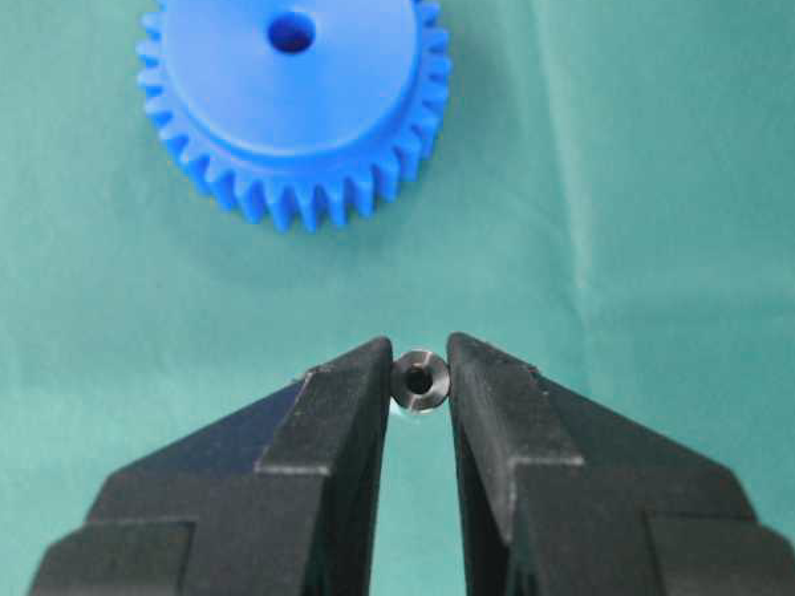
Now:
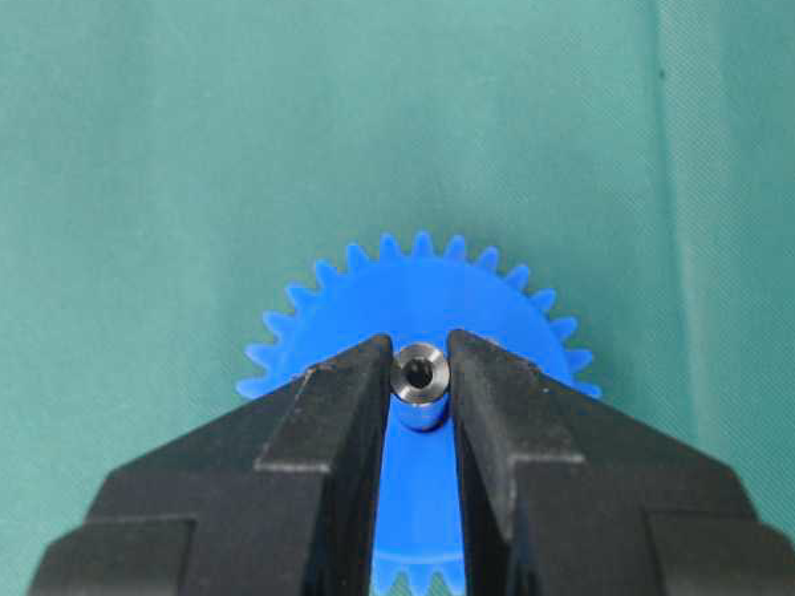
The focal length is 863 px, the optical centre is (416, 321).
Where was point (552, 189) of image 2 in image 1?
out of view
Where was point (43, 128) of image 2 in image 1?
out of view
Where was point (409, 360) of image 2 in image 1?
moved
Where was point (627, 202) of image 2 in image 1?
out of view
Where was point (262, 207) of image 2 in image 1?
out of view
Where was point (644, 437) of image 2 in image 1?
on the gripper
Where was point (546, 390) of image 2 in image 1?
on the gripper
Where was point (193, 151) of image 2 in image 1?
out of view
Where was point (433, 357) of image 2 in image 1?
moved
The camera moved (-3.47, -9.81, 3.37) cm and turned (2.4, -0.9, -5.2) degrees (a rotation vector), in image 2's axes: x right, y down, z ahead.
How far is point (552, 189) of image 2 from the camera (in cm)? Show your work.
Match in image 1: out of view, so can't triangulate
Estimated depth ≈ 24.9 cm
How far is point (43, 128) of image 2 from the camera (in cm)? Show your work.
Match in image 1: out of view, so can't triangulate
Estimated depth ≈ 24.9 cm
